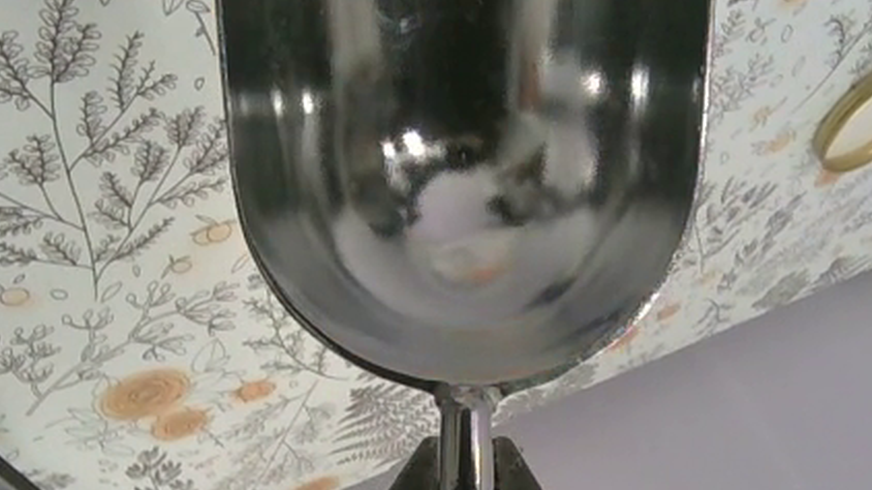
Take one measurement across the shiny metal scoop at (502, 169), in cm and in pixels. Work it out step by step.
Physical span ≈ 6.6 cm
Opposite edges: (234, 169), (697, 169)
Span in the image = 697 − 234 = 463 px
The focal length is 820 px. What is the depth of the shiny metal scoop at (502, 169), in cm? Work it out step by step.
Depth = focal length × physical span / span in the image = 820 × 6.6 / 463 = 11.7 cm
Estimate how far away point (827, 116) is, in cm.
42.4
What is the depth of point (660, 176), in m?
0.115
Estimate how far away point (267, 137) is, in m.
0.115
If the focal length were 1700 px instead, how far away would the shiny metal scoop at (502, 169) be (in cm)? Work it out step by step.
Depth = focal length × physical span / span in the image = 1700 × 6.6 / 463 = 24.2 cm
